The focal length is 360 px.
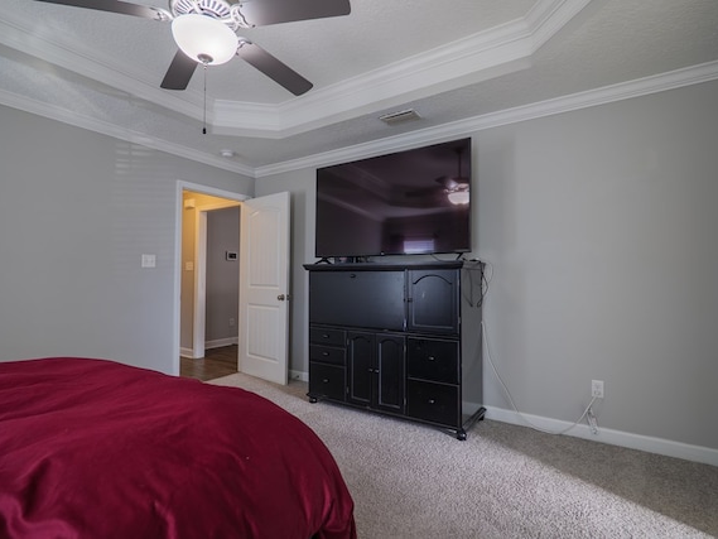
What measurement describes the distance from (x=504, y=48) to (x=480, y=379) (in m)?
2.32

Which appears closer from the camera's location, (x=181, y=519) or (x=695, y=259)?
(x=181, y=519)

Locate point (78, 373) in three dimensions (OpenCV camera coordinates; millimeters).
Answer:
(-1197, 443, 1531)

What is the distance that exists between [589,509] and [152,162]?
161 inches

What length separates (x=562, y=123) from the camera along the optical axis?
2.60 m

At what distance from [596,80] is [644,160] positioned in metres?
0.61

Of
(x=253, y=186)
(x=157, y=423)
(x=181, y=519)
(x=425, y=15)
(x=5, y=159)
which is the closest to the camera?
(x=181, y=519)

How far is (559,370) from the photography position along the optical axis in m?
2.57

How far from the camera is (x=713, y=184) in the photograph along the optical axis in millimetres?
2149

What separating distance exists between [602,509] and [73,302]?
3.73 m

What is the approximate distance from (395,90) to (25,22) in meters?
2.26

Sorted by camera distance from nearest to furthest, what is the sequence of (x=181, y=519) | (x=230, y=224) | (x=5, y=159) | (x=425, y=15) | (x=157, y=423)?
(x=181, y=519)
(x=157, y=423)
(x=425, y=15)
(x=5, y=159)
(x=230, y=224)

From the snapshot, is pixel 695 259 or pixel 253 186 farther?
pixel 253 186

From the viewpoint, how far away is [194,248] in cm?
506

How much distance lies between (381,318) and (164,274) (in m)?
2.15

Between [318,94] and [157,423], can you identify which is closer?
[157,423]

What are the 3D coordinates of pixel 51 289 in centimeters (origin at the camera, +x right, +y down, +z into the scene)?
(-234, 15, 272)

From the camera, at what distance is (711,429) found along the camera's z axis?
6.98 feet

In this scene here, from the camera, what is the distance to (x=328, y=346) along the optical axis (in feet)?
10.2

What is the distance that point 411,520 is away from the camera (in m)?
1.65

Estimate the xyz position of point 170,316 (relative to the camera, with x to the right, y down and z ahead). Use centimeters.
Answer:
(-182, 45, 346)

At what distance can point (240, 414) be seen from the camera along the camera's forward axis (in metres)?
1.13

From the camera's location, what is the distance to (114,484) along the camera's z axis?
77 centimetres
